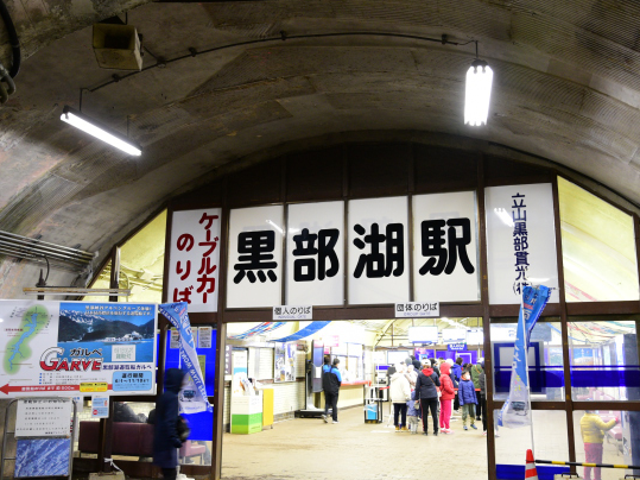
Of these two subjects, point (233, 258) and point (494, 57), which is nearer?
point (494, 57)

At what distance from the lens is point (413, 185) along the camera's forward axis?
9.02 m

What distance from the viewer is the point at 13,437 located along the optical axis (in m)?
9.20

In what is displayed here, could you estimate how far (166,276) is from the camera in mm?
9837

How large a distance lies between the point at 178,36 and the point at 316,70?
5.40ft

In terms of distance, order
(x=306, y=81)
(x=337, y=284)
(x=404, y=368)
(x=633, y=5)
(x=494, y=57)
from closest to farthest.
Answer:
1. (x=633, y=5)
2. (x=494, y=57)
3. (x=306, y=81)
4. (x=337, y=284)
5. (x=404, y=368)

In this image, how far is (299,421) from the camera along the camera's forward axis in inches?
687

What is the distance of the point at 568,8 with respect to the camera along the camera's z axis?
188 inches

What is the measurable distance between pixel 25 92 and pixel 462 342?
16331 millimetres

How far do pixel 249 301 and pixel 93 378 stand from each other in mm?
2275

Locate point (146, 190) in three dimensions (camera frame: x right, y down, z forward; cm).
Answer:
(-253, -72, 971)

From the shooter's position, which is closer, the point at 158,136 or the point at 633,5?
the point at 633,5

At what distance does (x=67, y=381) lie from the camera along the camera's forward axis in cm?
842

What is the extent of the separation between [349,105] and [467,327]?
15495 mm

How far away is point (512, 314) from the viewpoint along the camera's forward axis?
8.21 metres

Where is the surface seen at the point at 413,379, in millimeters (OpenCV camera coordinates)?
(2089, 3096, 14473)

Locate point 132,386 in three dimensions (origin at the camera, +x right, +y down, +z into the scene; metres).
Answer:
(-2.42, 1.89, 8.63)

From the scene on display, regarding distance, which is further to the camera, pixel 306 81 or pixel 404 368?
pixel 404 368

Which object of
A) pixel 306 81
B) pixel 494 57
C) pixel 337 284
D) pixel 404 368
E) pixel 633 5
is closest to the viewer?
pixel 633 5

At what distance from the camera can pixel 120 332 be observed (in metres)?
8.69

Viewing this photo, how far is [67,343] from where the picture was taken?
8.53 m

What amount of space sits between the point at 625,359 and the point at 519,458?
5.78ft

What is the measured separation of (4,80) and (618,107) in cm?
511
